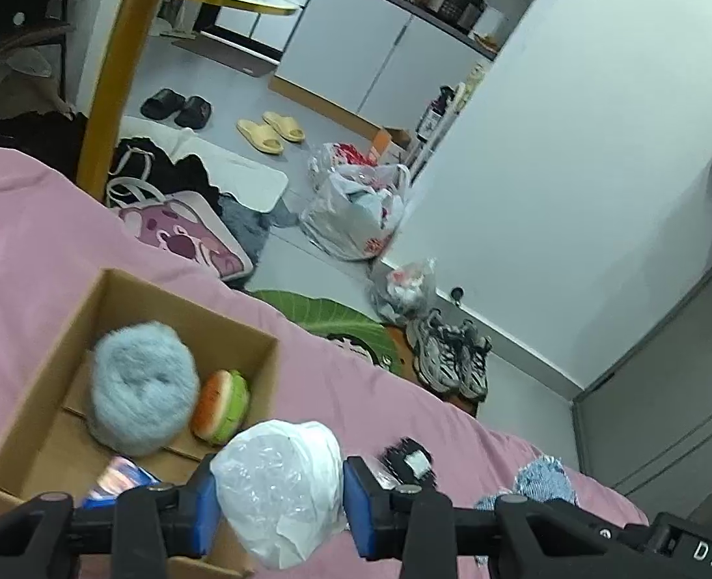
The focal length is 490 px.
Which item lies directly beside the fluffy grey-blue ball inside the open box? A small burger-shaped toy lies beside the fluffy ball.
I'm wondering how far the spot at (359,100) is from the fluffy grey-blue ball at (144,393). In feet, please. Leave out the unit. 7.6
If I'm looking through this camera, how far away is the spot at (614,475), in feet? Leave out the unit. 4.1
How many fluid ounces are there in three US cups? There are 24 US fluid ounces in three US cups.
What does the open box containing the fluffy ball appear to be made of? The open box appears to be made of brown cardboard.
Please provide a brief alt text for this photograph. Robot gripper holding a crumpled white bundle above a pink-covered bed
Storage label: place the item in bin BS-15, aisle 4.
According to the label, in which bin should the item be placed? Bin BS-15
depth of the spot at (594,387)
In feet, please. Leave out the unit. 5.1
What depth would a depth sensor at the camera report for the fluffy grey-blue ball at (144,393), in feet? Leave out the unit. 1.0
